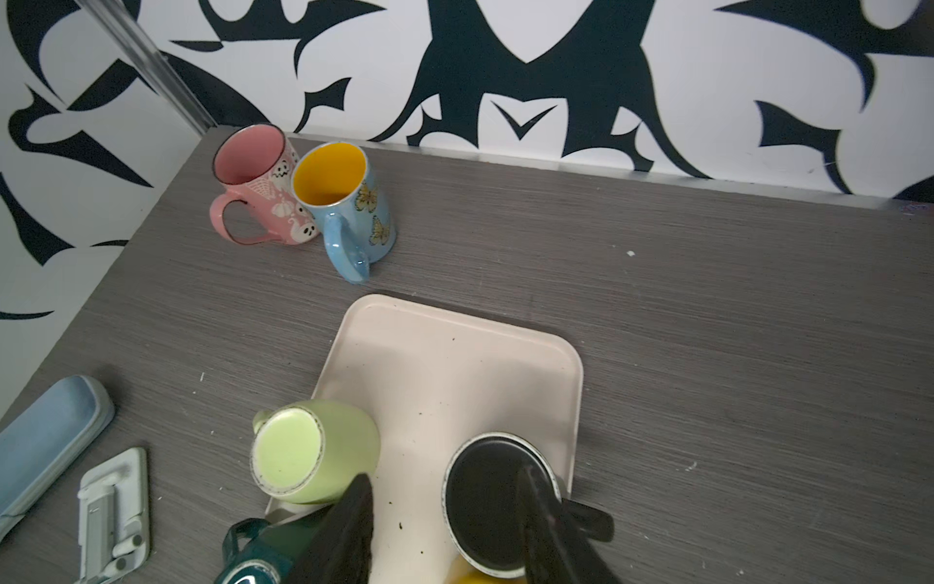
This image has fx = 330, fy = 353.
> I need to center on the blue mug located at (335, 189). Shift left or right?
The answer is left.
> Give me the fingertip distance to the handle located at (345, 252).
Distance is 271 mm.
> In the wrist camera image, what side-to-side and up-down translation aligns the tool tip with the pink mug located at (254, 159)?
Translate 231 mm left and 46 mm up.
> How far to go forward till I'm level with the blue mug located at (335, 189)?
About 344 mm along the axis.
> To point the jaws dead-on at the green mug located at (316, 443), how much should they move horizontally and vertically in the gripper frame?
It's 94 mm left and 115 mm down in the gripper's frame.
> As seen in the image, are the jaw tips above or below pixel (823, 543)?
In the image, the jaw tips are above pixel (823, 543).
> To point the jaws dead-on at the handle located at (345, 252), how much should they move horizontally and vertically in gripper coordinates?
To line the gripper up with the handle located at (345, 252) in its own frame, it should move 97 mm left and 25 mm down.
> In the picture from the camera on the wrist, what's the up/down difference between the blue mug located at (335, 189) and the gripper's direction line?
Just 17 mm up.
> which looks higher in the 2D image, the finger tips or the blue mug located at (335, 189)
The blue mug located at (335, 189) is higher in the 2D image.
